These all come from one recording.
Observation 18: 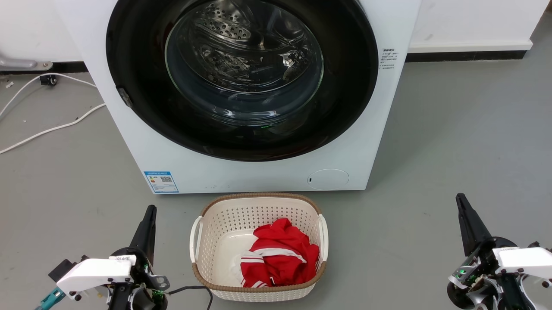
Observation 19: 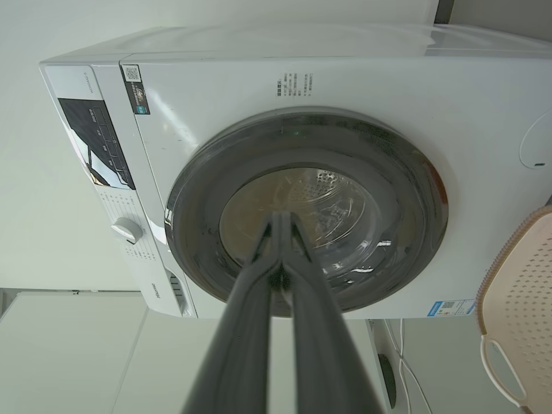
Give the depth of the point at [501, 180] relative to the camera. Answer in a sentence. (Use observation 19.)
Its depth is about 47.1 centimetres.
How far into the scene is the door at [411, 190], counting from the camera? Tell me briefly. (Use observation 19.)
Somewhere near 43.9 centimetres.
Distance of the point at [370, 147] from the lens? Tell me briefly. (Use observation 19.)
Roughly 39.6 centimetres.
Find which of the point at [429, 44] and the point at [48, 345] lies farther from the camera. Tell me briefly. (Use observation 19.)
The point at [48, 345], I'd say.
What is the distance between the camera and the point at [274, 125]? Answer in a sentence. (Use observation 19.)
It's 36.8 centimetres away.
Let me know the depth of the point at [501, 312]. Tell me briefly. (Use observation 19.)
Close to 51.6 centimetres.
